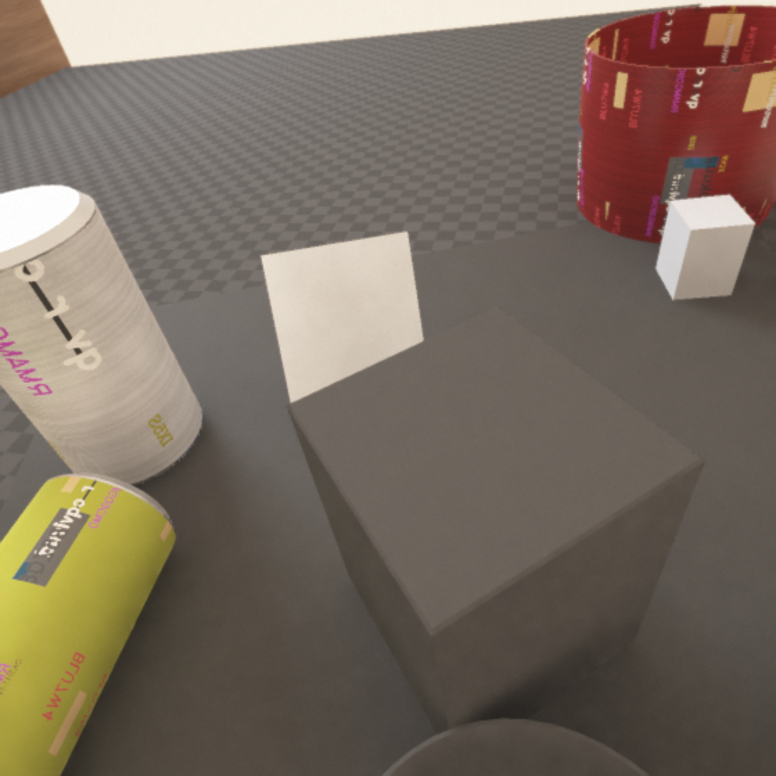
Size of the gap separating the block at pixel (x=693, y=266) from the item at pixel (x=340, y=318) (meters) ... 0.143
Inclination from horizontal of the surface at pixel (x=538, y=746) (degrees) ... 78
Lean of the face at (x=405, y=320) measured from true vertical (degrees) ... 31
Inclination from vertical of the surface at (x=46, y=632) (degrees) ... 45
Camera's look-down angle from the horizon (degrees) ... 43
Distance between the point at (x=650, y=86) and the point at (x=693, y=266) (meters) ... 0.099
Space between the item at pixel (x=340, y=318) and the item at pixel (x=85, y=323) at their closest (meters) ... 0.049
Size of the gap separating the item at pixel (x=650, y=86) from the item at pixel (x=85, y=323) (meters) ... 0.275
